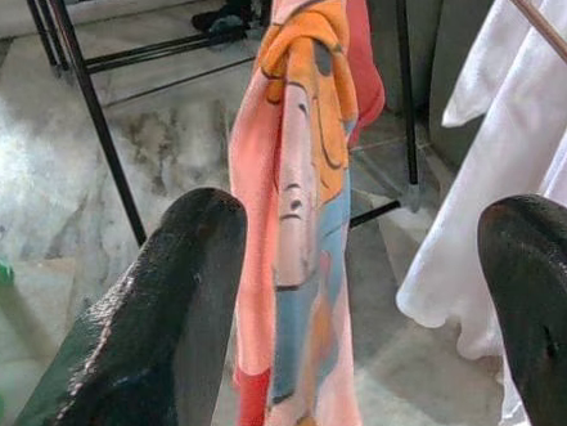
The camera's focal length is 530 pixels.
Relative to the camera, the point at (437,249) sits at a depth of 799 millimeters.
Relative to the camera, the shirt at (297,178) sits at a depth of 220 millimeters.
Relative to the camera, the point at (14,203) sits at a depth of 1093 millimeters.
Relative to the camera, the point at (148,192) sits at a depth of 1120 millimeters.
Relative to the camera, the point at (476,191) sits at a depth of 691 millimeters.
